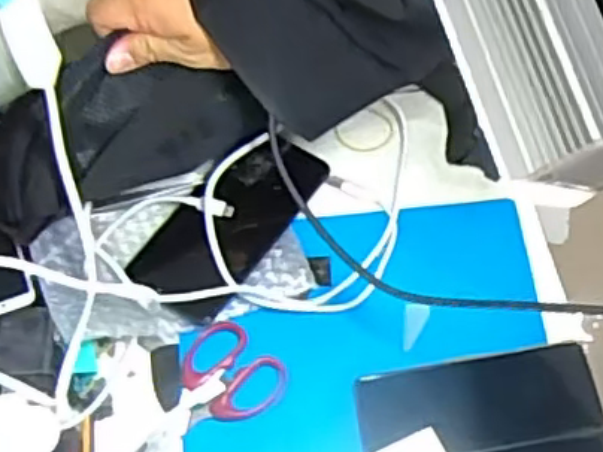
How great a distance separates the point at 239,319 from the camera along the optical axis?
62.5 centimetres

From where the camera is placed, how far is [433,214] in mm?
664

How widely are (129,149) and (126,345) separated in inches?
5.30

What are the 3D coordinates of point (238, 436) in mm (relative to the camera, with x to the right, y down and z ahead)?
(-42, 139, 584)

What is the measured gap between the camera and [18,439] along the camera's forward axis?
22.71 inches

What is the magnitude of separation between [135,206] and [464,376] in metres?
0.271

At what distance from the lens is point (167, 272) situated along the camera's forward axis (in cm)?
72.0

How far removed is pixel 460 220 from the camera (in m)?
0.666

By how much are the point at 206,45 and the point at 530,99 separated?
382 mm

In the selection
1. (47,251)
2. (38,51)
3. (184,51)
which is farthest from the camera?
(47,251)

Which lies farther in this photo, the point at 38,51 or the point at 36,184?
the point at 36,184

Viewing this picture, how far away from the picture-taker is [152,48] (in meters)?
0.574

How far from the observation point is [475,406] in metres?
0.584

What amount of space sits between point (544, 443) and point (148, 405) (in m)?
0.262

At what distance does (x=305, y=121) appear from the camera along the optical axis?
21.64 inches

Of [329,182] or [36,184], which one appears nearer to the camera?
[36,184]

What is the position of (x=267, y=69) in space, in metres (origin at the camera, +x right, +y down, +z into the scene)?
(-0.020, -0.093, 0.537)

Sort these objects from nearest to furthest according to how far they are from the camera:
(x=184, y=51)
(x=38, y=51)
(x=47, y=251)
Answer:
(x=38, y=51)
(x=184, y=51)
(x=47, y=251)

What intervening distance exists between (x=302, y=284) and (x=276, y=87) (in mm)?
158

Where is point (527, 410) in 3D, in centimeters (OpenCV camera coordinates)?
(15.0, 12.3, 57.9)

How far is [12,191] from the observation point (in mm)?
583

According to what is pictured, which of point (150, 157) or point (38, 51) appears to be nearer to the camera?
point (38, 51)

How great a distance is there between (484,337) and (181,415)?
0.211m
